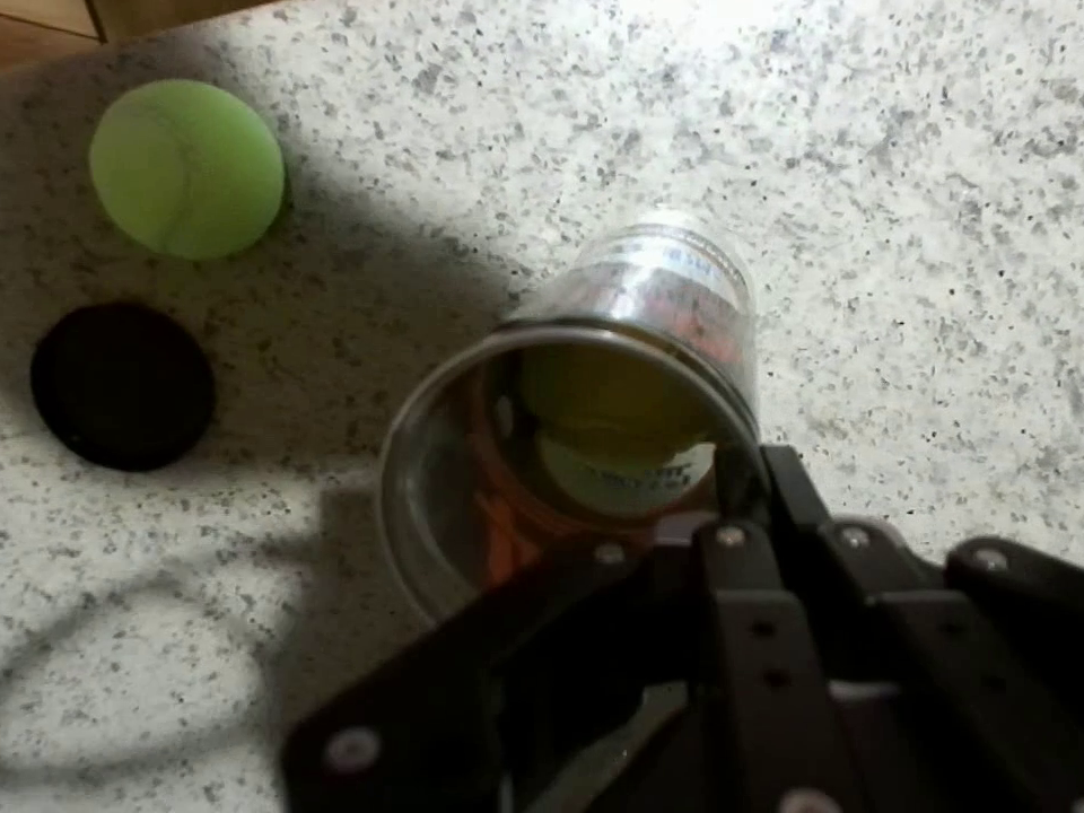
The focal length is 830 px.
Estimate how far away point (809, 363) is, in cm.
38.6
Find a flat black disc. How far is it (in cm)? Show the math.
Position in the image: (122, 386)
Edges: (64, 318), (181, 456)
Size in pixels = sqrt((181 - 64)^2 + (456 - 318)^2) = 181 px
Physical size ≈ 7.7 cm
Distance from the camera = focal length * physical size / size in pixels = 830 * 7.7 / 181 = 35.3 cm
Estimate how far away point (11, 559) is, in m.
0.401
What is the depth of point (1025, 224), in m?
0.371
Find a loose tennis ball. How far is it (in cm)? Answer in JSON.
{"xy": [189, 169], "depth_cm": 29.6}
